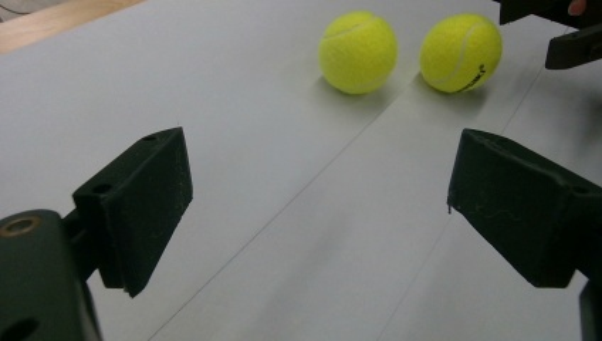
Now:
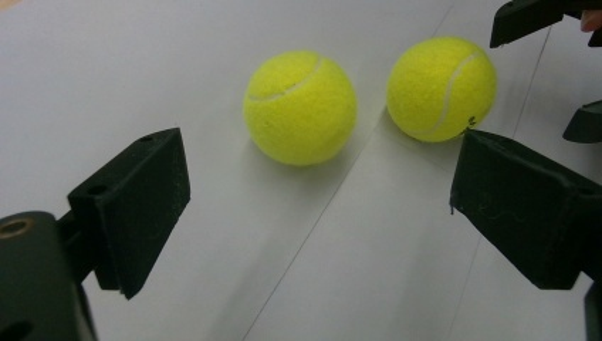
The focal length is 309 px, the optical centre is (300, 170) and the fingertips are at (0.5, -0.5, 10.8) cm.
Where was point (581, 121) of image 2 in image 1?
[558, 45]
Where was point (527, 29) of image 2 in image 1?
[526, 11]
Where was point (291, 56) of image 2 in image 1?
[357, 11]
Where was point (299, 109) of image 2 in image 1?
[359, 39]
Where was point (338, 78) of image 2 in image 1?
[386, 26]
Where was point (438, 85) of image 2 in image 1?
[456, 39]
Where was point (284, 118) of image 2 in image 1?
[349, 45]
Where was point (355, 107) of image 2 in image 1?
[396, 51]
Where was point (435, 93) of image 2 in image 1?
[454, 44]
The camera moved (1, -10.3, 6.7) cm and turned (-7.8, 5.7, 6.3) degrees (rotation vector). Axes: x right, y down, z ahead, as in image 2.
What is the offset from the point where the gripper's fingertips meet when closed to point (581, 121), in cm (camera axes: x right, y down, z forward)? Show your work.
In image 1: (558, 45)
Lens distortion: small
With the camera's turn undone = (558, 45) rotated by (7.8, -5.7, -6.3) degrees = (508, -22)
Disparity in y = -22 - 121 = -143 px
Pixels from centre = -22 - 170 = -192 px
Depth = (focal length * move down - pixels from centre * move ahead) / disparity = (309 * (-10.3) - (-192) * 6.7) / (-143) = (-3182.7 - (-1286.4)) / (-143) = -1896.3 / (-143) = 13.3 cm
Right of the camera = (x - centre x) * depth / focal length = (581 - 300) * 13.3 / 309 = 12.1 cm
Down from the camera = (y - centre y) * depth / focal length = (121 - 170) * 13.3 / 309 = -2.1 cm
Offset = (right, down, depth) - fingertips = (12.1, -2.1, 13.3) - (0.5, -0.5, 10.8) = (11.6, -1.6, 2.5) cm
Between the fingers? no
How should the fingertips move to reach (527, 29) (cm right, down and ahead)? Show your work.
In image 1: (526, 11)
Lens distortion: small
With the camera's turn undone = (526, 11) rotated by (7.8, -5.7, -6.3) degrees = (478, -57)
Disparity in y = -57 - 29 = -86 px
Pixels from centre = -57 - 170 = -227 px
Depth = (focal length * move down - pixels from centre * move ahead) / disparity = (309 * (-10.3) - (-227) * 6.7) / (-86) = (-3182.7 - (-1520.9)) / (-86) = -1661.8 / (-86) = 19.3 cm
Right of the camera ~ 14.3 cm
Down from the camera ~ -8.9 cm
Offset = (right, down, depth) - fingertips = (14.3, -8.9, 19.3) - (0.5, -0.5, 10.8) = (13.8, -8.4, 8.5) cm
Between the fingers? no
